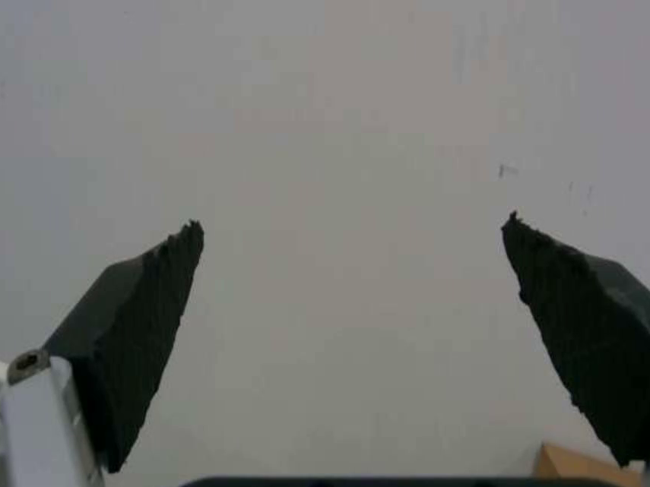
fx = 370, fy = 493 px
From this vantage point, how far off is the cabinet at pixel (584,465)?
(A) 101.0 centimetres (B) 68.1 centimetres (C) 45.9 centimetres (D) 149.8 centimetres
Answer: (C)
the surface at (619,225) vs the surface at (239,333), which is further away
(A) the surface at (239,333) (B) the surface at (619,225)
Answer: (A)
Give the depth of the bare wall at pixel (340,114) relative to the camera.
(A) 48.8 centimetres (B) 32.9 centimetres (C) 72.4 centimetres (D) 22.2 centimetres
Answer: (A)
how far away is the surface at (484,186) from the camera in this shot
(A) 31.8 centimetres (B) 98.0 centimetres (C) 46.3 centimetres (D) 67.3 centimetres
Answer: (C)
depth from camera for the surface at (429,184)
(A) 47.6 centimetres (B) 89.6 centimetres
Answer: (A)
distance from camera to the surface at (374,400)?
(A) 52.2 centimetres (B) 24.2 centimetres (C) 112.9 centimetres
Answer: (A)
what depth is the surface at (337,391) at
(A) 53.1 centimetres (B) 33.3 centimetres
Answer: (A)
